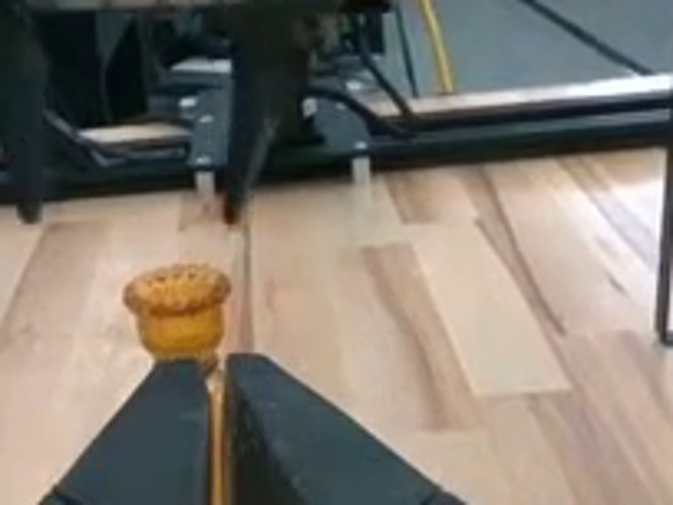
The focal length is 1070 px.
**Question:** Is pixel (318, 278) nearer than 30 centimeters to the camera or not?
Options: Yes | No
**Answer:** No

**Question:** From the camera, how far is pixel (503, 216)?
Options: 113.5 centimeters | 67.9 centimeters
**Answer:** 67.9 centimeters

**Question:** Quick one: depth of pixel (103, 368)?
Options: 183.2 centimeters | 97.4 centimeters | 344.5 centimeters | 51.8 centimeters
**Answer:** 51.8 centimeters

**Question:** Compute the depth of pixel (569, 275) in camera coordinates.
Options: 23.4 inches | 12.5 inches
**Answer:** 23.4 inches

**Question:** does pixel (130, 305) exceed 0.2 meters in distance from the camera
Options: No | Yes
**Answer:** Yes

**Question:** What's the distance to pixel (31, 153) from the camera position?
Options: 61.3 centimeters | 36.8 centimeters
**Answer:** 36.8 centimeters

